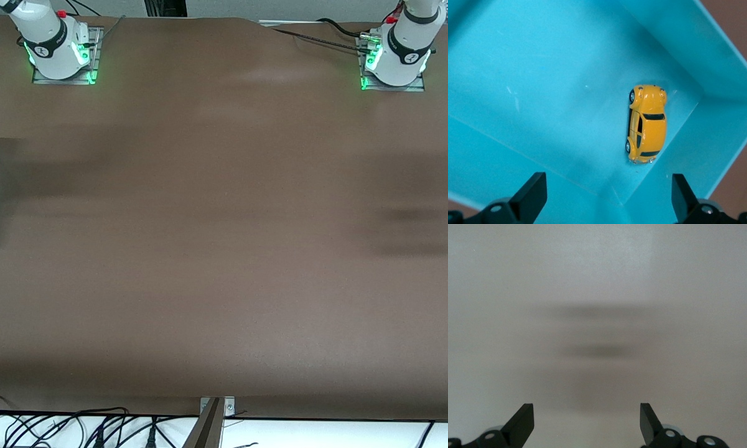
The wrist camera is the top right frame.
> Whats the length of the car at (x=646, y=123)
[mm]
107 millimeters
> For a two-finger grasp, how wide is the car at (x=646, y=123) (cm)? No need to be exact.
5 centimeters
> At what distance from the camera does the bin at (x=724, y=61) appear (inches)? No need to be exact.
9 inches
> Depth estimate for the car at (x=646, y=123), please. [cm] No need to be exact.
26 centimeters
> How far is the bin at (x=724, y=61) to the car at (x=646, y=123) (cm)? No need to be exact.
11 centimeters
